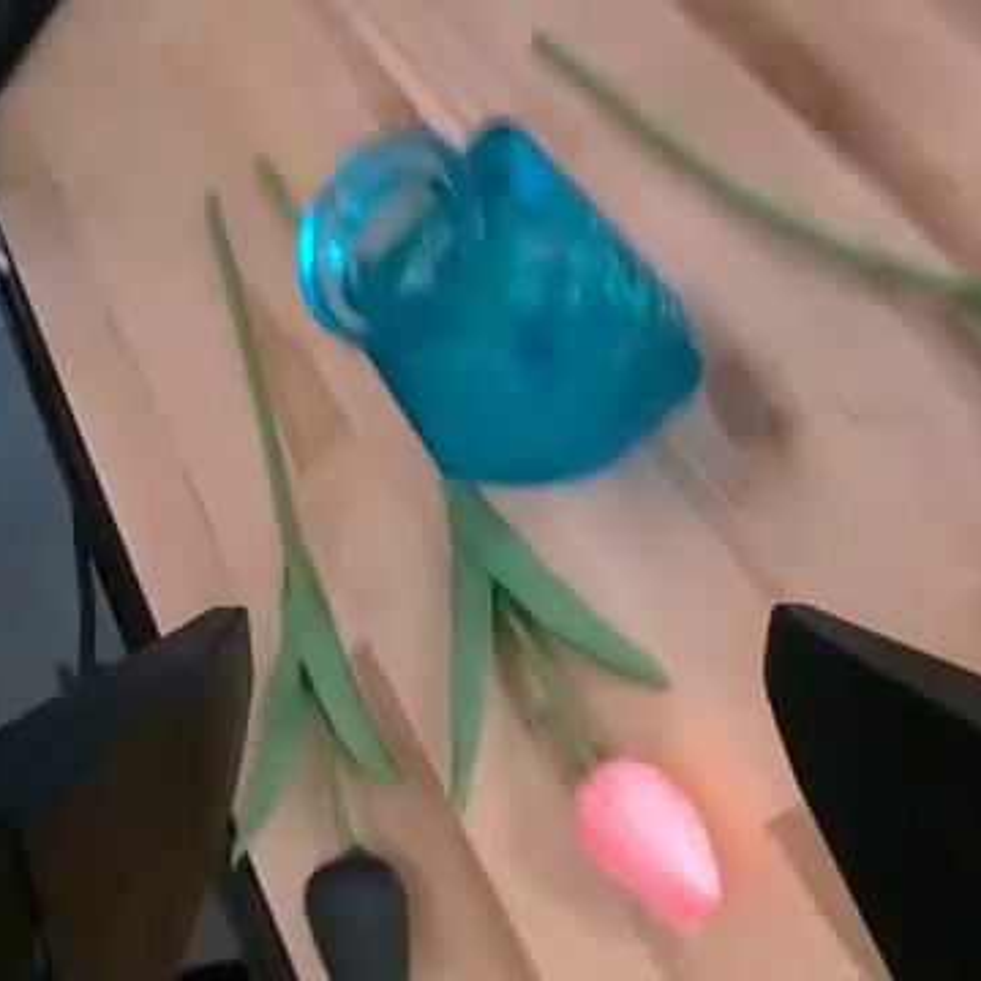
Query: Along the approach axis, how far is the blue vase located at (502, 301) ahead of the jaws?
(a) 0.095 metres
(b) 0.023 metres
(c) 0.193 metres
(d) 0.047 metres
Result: (a) 0.095 metres
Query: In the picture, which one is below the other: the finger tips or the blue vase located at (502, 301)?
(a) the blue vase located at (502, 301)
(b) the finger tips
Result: (b) the finger tips
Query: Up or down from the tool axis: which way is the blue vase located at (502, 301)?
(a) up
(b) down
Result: (a) up
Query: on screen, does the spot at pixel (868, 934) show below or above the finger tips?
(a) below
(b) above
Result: (a) below
